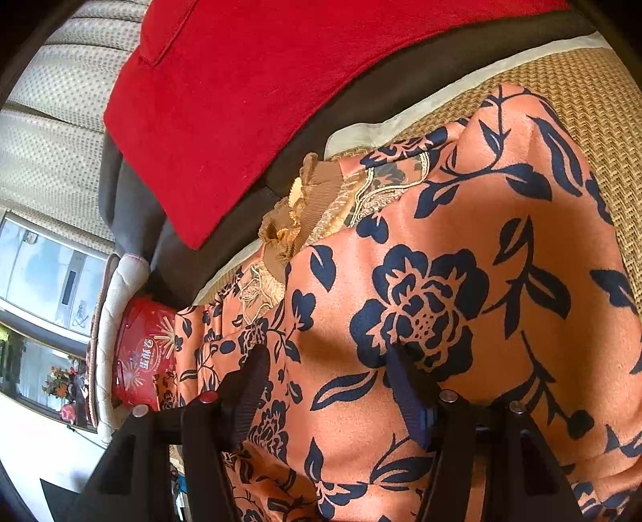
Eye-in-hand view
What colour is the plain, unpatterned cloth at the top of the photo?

The plain cloth at the top is red.

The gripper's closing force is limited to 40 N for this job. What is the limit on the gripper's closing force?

40 N

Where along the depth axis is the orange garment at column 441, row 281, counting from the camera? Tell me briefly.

Roughly 12.4cm from the viewpoint.

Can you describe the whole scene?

Black gripper fingers reach in from the bottom of the view towards a crumpled piece of fabric with a dark floral pattern. It rests on a woven tan surface, with other cloth lying nearby. At the left are a quilted pale surface, a shiny package and windows or glass panels with flowers near them.

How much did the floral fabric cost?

The photo can't show what the floral fabric cost, so I can't tell.

